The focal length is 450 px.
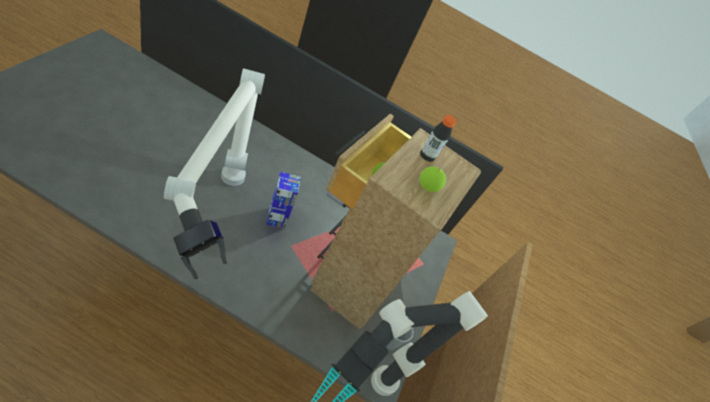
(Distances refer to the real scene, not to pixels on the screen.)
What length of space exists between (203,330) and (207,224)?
1.123 metres

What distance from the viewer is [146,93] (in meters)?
1.749

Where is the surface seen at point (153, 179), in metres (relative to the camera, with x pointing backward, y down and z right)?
(-1.515, -0.072, -0.675)

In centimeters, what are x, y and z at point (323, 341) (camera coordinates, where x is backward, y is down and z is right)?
(-135.5, 42.0, -9.4)

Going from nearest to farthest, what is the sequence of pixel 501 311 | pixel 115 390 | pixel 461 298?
pixel 461 298, pixel 501 311, pixel 115 390

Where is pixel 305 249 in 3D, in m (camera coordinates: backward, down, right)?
(-1.539, 0.164, -0.170)

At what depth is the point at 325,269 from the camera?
1.342 m

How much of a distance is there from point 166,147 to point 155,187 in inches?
7.33

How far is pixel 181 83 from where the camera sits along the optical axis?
6.063 feet

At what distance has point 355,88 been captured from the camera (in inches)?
72.60

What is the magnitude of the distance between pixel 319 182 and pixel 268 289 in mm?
512

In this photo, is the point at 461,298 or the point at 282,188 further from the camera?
the point at 282,188

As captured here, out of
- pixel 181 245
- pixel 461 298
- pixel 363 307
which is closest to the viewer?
pixel 461 298

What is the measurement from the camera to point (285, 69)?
1929mm

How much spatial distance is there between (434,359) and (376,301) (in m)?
0.812

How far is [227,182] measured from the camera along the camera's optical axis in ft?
5.220

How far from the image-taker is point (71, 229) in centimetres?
216.6

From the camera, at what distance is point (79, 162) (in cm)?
146.4

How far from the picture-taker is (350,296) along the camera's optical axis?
1.349 m

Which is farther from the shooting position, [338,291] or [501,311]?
[501,311]

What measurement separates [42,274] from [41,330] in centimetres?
26.5

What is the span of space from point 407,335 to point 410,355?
226mm

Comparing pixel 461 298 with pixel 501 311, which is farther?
pixel 501 311
